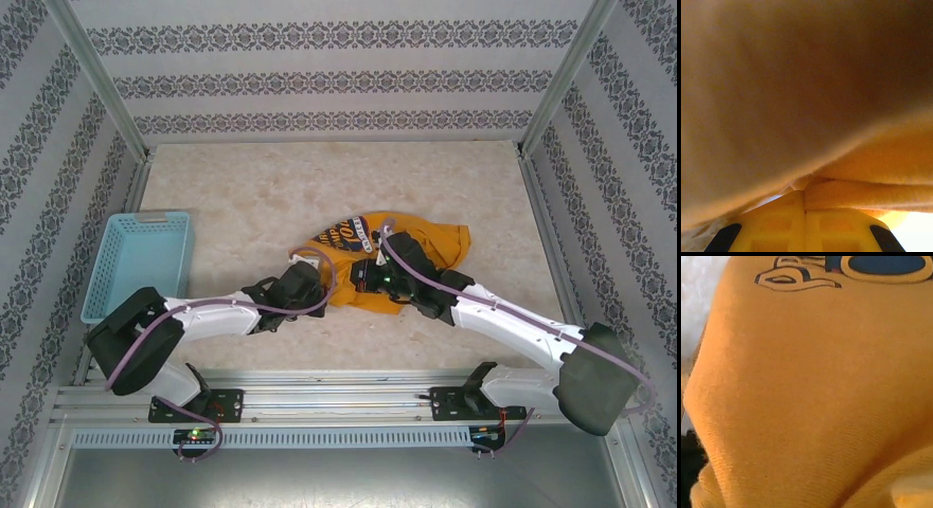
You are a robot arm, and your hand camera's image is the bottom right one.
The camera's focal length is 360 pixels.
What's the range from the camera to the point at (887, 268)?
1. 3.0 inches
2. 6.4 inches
2

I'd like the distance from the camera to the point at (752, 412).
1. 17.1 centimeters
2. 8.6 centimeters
2

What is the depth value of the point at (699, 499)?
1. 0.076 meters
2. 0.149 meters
1

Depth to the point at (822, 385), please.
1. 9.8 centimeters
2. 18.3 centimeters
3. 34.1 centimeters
1

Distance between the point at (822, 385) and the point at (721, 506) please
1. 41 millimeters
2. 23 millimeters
1

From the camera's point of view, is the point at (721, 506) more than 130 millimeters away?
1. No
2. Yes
1

